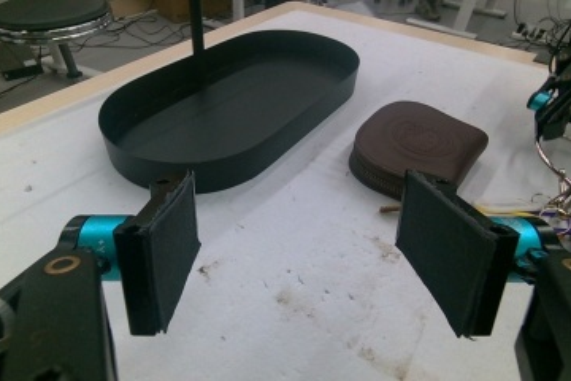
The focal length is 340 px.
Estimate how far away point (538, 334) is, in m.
0.068
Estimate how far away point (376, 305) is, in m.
0.190
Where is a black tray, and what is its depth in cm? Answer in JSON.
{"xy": [208, 116], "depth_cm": 33.0}
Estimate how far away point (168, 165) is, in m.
0.233
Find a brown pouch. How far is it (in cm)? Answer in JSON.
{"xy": [411, 138], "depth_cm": 26.8}
